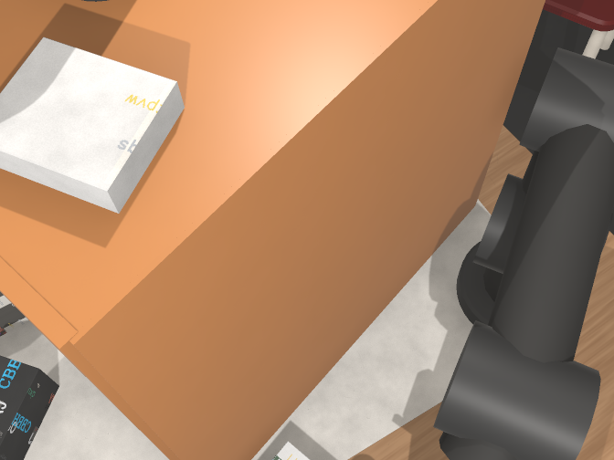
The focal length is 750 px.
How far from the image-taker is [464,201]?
0.95 meters

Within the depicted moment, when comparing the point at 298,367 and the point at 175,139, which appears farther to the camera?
the point at 298,367

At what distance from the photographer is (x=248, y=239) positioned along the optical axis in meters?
0.48

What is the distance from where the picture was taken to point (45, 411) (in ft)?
2.98

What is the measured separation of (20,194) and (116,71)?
89mm

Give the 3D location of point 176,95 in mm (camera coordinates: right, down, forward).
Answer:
(-76, -78, 433)

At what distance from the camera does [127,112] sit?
1.368 feet

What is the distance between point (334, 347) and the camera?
867 mm

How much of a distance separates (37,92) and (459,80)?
34.8 cm

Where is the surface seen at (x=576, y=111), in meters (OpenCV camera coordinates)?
(0.259, -0.114, 0.717)

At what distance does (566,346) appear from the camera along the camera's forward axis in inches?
26.24

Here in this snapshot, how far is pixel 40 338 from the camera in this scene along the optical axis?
3.138 feet

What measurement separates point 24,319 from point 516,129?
138.4 cm

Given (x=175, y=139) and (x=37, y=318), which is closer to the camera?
(x=37, y=318)

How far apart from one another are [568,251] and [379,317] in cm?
32.3

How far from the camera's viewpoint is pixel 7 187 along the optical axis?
0.43m
